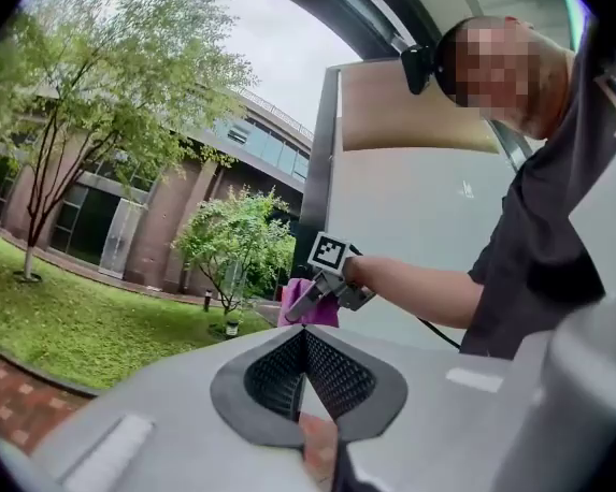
Question: distance the point at (x=161, y=315) and the point at (x=243, y=262)
A: 1.9 m
B: 1.0 m
Answer: A

Question: Report the depth value at the point at (x=248, y=250).
A: 2.7 m
B: 1.7 m
C: 1.1 m
Answer: A

Question: Estimate depth: the point at (x=161, y=315).
A: 2.2 m
B: 4.1 m
Answer: A

Question: camera to the point at (x=241, y=227) distance pls
A: 2.5 m
B: 3.9 m
Answer: A

Question: Which is the closer of the two, the point at (x=223, y=287) or the point at (x=343, y=323)?
A: the point at (x=343, y=323)
B: the point at (x=223, y=287)
Answer: A

Question: distance camera the point at (x=228, y=312)
A: 10.1 m
B: 2.8 m
C: 5.3 m
Answer: B

Question: Next, the distance between the point at (x=343, y=323) and the point at (x=223, y=287).
A: 5.0 m
B: 1.5 m
C: 2.7 m
Answer: C

Question: What's the length of the vector from the point at (x=228, y=312) to the point at (x=248, y=250)?
A: 1.3 m
B: 0.8 m
C: 2.2 m
Answer: A

